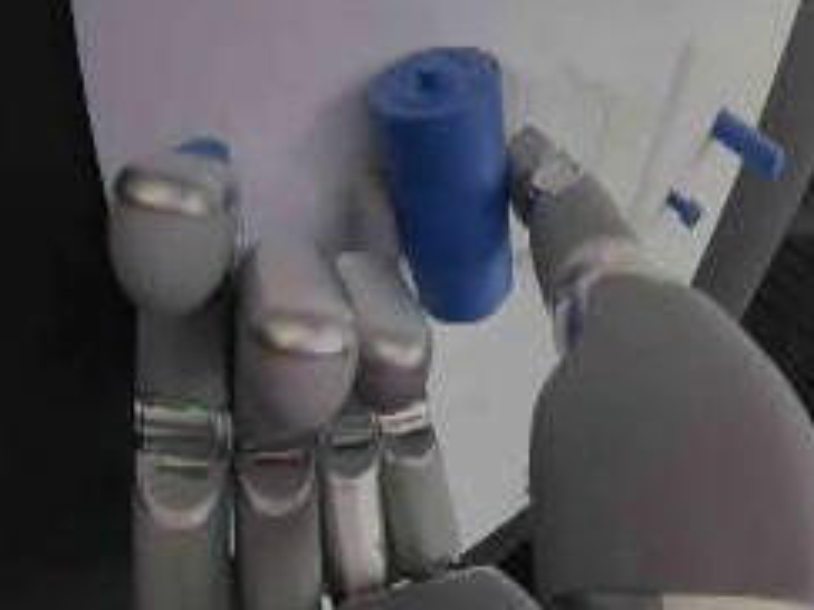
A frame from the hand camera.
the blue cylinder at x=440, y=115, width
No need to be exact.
Approximately 3 centimetres

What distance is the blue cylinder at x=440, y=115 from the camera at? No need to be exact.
Approximately 10 centimetres

